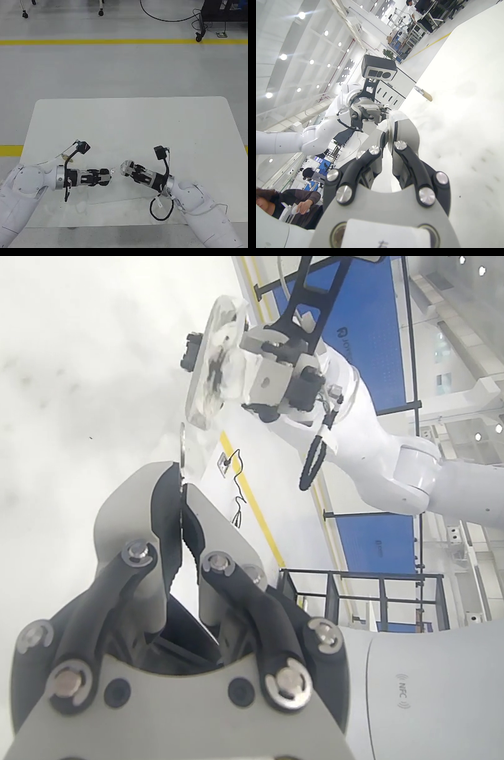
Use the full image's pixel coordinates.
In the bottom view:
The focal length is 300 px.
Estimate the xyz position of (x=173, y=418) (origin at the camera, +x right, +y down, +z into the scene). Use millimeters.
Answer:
(-85, -98, 316)

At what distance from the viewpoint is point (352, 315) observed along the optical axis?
2587 mm

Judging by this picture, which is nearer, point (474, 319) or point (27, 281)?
point (27, 281)

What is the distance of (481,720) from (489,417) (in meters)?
6.280

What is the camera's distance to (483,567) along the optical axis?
5472 mm

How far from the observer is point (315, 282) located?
2.464 meters

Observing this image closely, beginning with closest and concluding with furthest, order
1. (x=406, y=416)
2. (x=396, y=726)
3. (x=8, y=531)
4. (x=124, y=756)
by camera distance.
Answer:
(x=124, y=756) < (x=8, y=531) < (x=396, y=726) < (x=406, y=416)

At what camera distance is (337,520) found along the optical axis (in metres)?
4.293

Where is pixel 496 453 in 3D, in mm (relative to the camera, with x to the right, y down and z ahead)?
(3799, -853, 5230)

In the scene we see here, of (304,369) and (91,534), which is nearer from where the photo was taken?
(304,369)

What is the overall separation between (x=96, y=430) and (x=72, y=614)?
18.3cm

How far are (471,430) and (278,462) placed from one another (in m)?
4.298

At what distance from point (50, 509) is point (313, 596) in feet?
9.683

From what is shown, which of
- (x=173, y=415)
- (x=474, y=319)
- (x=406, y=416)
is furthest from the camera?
(x=474, y=319)

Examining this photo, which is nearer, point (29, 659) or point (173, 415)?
point (29, 659)

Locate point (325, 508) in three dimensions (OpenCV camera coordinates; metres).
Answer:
(0.970, 0.002, 4.299)

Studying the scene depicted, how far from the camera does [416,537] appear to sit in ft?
14.855

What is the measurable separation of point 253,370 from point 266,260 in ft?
10.195

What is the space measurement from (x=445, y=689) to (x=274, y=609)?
41.3 centimetres

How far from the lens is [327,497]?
13.812ft

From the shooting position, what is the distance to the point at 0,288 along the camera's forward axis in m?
0.141

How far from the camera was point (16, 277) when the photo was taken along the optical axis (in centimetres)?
15.0

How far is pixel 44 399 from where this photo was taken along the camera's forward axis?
0.563ft
